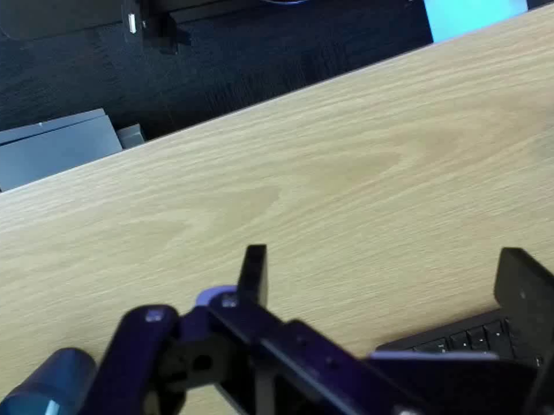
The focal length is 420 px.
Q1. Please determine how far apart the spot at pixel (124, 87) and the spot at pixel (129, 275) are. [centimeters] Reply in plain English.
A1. The actual distance between the spot at pixel (124, 87) and the spot at pixel (129, 275) is close to 91.4 cm.

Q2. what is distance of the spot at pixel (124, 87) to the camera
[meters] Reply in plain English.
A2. The distance between the lens and the spot at pixel (124, 87) is 1.248 m.

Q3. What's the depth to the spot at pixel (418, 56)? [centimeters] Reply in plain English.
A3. Along the camera's viewing axis, the spot at pixel (418, 56) is 38.6 cm out.

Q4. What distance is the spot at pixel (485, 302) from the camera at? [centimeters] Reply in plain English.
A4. From where the picture was taken, the spot at pixel (485, 302) is about 46.8 cm away.

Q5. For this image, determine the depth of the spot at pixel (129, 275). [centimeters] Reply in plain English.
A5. In this image, the depth of the spot at pixel (129, 275) is roughly 48.2 cm.

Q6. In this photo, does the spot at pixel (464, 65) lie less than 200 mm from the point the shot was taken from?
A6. No

